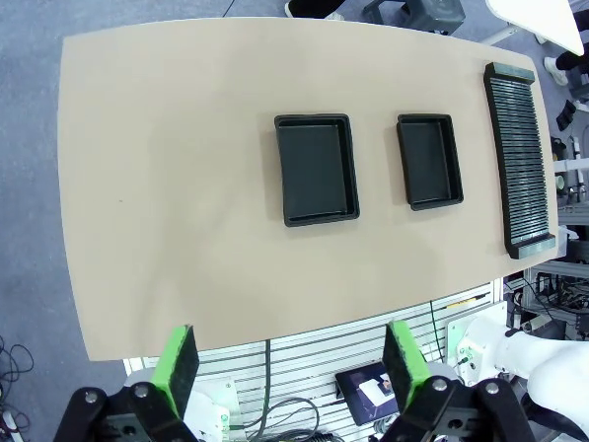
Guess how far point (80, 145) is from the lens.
Close to 52.1 cm.
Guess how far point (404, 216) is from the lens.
Close to 68.8 cm.
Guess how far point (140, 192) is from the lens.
Close to 55.4 cm.
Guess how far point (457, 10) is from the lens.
Close to 130.5 cm.
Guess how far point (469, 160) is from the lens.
Close to 73.4 cm.
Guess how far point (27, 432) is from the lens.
Close to 120.4 cm.
